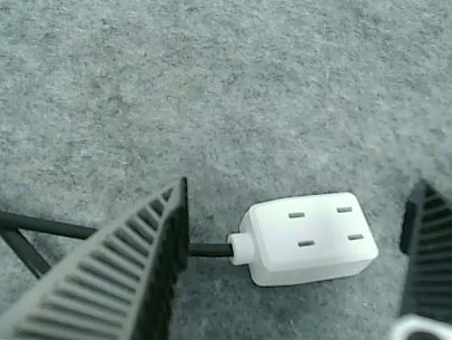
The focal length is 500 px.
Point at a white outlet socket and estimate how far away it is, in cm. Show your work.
Position in the image: (310, 238)
Edges: (232, 250), (368, 229)
Size in pixels = sqrt((368 - 232)**2 + (250 - 229)**2) = 138 px
True size ~ 5.5 cm
Distance from the camera = focal length * true size / size in pixels = 500 * 5.5 / 138 = 19.9 cm
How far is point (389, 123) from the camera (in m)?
0.269
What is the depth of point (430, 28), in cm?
33.6
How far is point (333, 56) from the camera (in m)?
0.291
